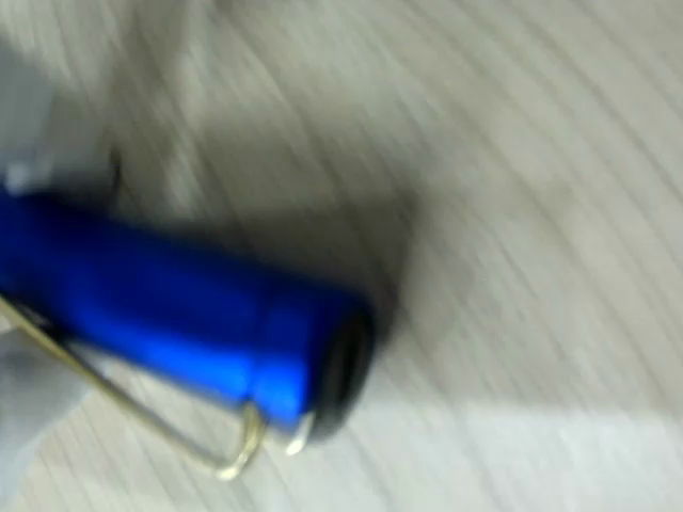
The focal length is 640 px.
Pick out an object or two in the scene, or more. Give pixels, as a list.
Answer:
- pen (183, 314)

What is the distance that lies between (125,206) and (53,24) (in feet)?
0.100

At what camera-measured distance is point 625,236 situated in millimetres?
41

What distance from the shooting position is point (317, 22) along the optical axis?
0.164 feet

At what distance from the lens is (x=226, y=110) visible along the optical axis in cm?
5.4

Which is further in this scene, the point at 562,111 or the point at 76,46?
the point at 76,46

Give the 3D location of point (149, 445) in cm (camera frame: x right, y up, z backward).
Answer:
(-2.3, -1.8, -6.0)

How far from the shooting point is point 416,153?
47 millimetres

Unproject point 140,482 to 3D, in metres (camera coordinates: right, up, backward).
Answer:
(-0.025, -0.023, -0.061)

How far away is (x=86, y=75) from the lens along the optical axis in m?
0.062

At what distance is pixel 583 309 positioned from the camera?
0.042m

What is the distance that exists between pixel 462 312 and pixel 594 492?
17 mm

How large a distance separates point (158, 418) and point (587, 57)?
0.170 ft

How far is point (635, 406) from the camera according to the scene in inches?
1.61

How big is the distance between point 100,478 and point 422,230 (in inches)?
1.89

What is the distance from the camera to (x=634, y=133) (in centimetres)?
4.1

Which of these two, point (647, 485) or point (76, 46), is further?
point (76, 46)
